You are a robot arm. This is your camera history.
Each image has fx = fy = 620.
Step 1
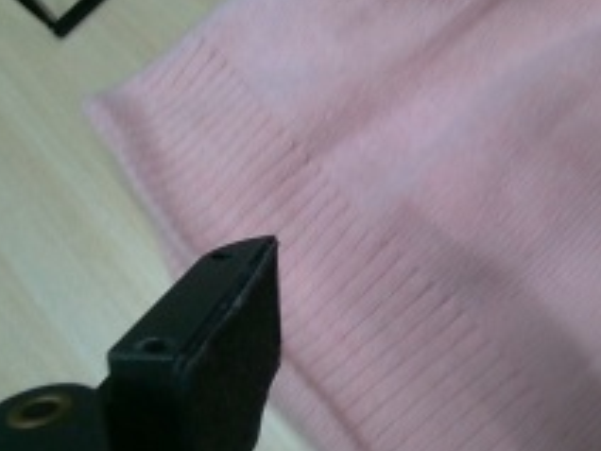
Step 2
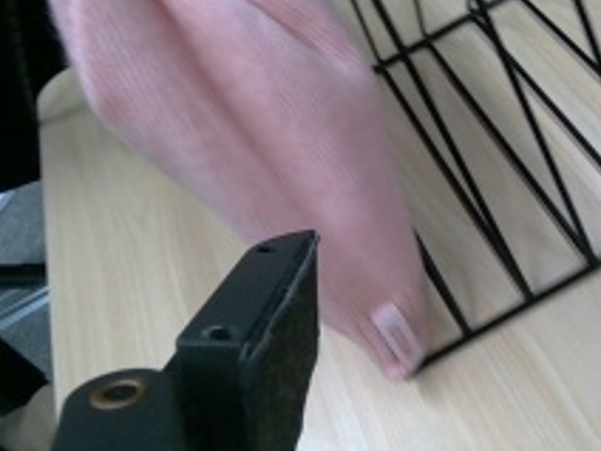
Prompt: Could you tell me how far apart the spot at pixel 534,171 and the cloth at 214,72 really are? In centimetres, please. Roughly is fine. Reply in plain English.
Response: It comes to 17cm.

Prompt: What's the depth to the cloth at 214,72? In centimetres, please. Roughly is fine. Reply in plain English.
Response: Depth: 18cm.

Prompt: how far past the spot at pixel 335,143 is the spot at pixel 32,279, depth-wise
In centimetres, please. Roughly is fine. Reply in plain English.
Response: Estimated 124cm.

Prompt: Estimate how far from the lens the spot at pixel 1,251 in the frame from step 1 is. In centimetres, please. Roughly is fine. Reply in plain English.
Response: Close to 23cm.

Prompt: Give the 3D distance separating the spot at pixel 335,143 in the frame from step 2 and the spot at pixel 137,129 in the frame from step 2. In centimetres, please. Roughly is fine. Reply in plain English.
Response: ~5cm

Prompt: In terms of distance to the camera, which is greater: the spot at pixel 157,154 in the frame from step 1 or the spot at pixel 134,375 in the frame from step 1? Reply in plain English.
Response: The spot at pixel 157,154 in the frame from step 1 is deeper.

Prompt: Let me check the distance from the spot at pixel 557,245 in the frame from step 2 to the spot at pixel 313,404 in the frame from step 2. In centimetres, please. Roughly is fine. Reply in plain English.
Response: Looks like 13cm.

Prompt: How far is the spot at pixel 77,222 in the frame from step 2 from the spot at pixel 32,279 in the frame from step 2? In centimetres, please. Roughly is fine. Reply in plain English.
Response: approx 109cm

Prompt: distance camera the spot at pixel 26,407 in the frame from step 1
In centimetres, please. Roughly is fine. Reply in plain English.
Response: It's 7cm away.

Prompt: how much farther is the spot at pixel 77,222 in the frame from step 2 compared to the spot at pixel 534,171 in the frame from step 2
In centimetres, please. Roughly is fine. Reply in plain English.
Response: Roughly 14cm farther from the camera.

